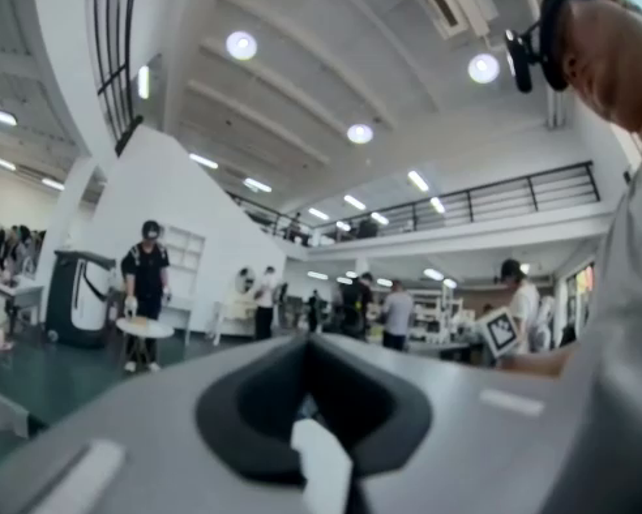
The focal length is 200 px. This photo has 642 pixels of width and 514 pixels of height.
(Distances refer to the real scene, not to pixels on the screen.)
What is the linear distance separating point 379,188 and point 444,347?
7.739 meters

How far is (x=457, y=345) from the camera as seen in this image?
11.11 inches

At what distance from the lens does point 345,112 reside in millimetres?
4845

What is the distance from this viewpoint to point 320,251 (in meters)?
6.359

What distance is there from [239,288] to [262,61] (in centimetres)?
554.2

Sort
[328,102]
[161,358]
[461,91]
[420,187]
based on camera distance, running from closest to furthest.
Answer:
[161,358], [461,91], [328,102], [420,187]

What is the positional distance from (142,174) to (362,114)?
5.680 meters

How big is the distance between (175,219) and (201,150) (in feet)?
18.405

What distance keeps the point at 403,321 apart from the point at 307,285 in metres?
6.138

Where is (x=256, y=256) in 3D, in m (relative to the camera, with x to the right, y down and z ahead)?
(-1.413, -0.002, 4.150)

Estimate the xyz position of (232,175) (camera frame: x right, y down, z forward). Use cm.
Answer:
(-388.4, -359.2, 768.2)

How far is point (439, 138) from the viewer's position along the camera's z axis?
4.124 meters

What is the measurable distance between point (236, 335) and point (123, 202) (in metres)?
3.436

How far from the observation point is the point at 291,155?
6.859 m

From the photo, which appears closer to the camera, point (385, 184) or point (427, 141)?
point (427, 141)

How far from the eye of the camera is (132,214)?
2469 mm

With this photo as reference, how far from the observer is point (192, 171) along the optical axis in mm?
3169

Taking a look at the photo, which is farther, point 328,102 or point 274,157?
point 274,157

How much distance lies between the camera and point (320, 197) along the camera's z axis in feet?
24.226

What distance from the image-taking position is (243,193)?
8.633 meters

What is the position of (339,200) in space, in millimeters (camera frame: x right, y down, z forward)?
(856, -2499, 8401)

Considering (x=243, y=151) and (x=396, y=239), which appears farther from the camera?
(x=243, y=151)

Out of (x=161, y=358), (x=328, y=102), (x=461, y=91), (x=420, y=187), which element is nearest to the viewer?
(x=161, y=358)
